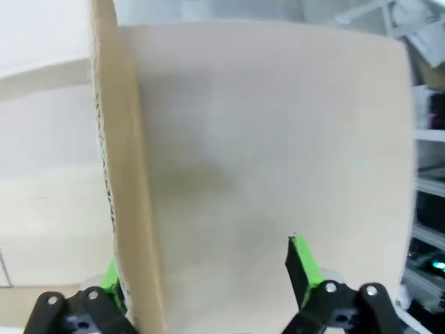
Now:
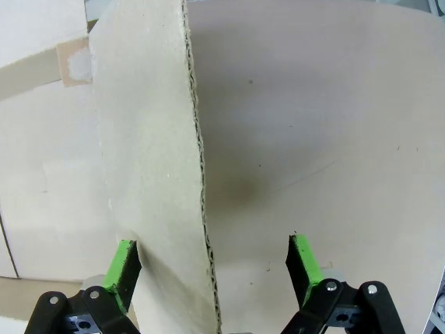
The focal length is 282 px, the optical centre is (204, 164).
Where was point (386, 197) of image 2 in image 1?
[352, 194]
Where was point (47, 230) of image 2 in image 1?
[43, 235]
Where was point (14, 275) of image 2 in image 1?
[6, 284]
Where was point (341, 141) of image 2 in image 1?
[315, 148]
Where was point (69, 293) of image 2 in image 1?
[68, 294]
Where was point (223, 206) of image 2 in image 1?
[216, 206]
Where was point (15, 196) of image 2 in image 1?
[8, 202]
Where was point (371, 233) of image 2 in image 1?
[340, 225]
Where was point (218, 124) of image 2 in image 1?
[213, 133]
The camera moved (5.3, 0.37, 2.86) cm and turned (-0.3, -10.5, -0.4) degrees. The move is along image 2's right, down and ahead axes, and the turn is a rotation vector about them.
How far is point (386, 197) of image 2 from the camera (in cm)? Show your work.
In image 1: (352, 194)
Lens distortion: too large to triangulate
Estimated depth ≈ 28.3 cm
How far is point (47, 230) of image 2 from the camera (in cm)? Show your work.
In image 1: (43, 235)
Lens distortion: too large to triangulate
Estimated depth ≈ 30.4 cm
